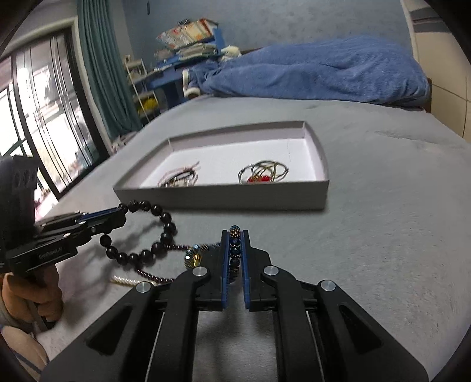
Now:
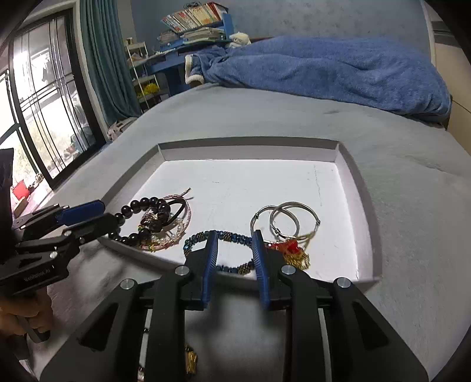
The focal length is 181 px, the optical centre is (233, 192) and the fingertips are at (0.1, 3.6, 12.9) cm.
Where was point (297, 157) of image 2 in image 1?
[276, 137]
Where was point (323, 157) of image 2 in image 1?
[295, 135]
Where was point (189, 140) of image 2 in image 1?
[193, 133]
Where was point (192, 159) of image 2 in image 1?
[196, 148]
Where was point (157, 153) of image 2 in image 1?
[166, 145]
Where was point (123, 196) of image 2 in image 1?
[135, 181]
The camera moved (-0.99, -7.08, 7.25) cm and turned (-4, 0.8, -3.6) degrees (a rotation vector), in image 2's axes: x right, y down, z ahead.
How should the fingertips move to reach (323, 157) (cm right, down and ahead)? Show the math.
In image 1: (295, 135)
Lens distortion: too large to triangulate
Estimated depth ~ 22.9 cm
Right of the camera ~ 12.7 cm
Down from the camera ~ -4.9 cm
Offset = (right, down, depth) - fingertips = (12.7, -4.9, 22.9) - (0.1, 3.6, 12.9) = (12.6, -8.5, 10.0) cm
Between the fingers? no
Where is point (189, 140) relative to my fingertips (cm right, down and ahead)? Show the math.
In image 1: (193, 133)
Lens distortion: too large to triangulate
Estimated depth ~ 27.3 cm
Right of the camera ~ -7.0 cm
Down from the camera ~ -8.3 cm
Offset = (right, down, depth) - fingertips = (-7.0, -8.3, 27.3) - (0.1, 3.6, 12.9) = (-7.1, -11.9, 14.4) cm
Between the fingers? no
